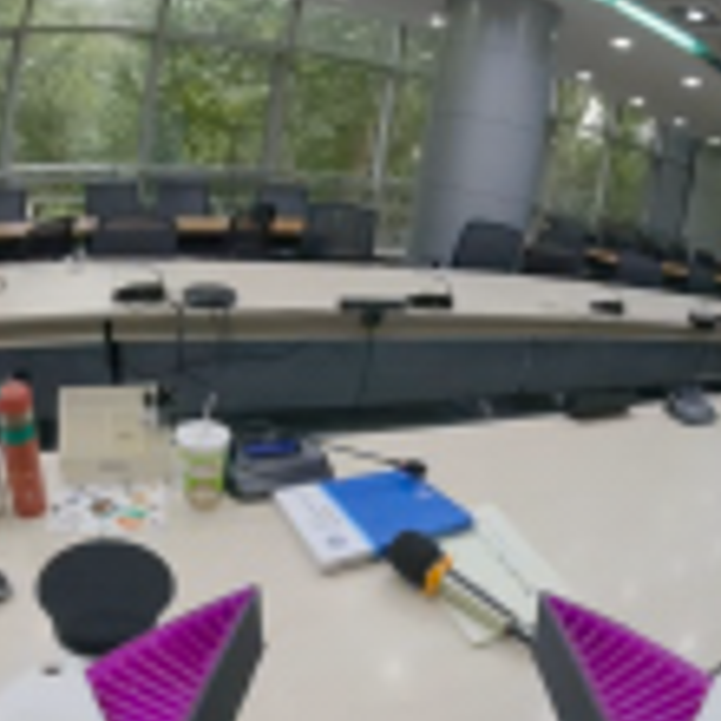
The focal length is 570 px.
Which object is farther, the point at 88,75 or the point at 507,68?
the point at 88,75

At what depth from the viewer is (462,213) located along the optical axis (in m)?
4.503

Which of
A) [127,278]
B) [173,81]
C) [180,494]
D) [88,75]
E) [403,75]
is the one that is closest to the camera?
[180,494]

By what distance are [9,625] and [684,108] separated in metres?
8.275

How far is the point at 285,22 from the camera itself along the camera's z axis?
504.5cm

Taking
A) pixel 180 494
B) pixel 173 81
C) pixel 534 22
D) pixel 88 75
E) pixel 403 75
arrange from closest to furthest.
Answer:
1. pixel 180 494
2. pixel 534 22
3. pixel 88 75
4. pixel 173 81
5. pixel 403 75

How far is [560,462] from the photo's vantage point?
126.4 cm

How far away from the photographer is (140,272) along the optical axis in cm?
243.9

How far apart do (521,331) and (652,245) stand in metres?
6.287

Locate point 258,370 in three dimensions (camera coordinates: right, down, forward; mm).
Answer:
(-412, 36, 2302)

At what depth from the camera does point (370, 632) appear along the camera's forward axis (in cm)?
71.9

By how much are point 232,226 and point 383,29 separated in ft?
12.086

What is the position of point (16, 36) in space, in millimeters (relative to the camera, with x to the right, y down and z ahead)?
(-3249, -3028, 3902)

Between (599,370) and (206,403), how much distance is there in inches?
89.08

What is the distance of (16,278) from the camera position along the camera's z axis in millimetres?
2161

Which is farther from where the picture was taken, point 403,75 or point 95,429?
point 403,75

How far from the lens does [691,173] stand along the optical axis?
329.41 inches

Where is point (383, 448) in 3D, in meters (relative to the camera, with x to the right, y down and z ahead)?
(0.048, 0.190, 1.229)

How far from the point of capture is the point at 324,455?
1087 mm

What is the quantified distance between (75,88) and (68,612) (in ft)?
17.329

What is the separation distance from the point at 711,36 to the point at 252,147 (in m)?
4.581

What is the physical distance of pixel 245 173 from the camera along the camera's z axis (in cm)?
552.3

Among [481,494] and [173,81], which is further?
[173,81]
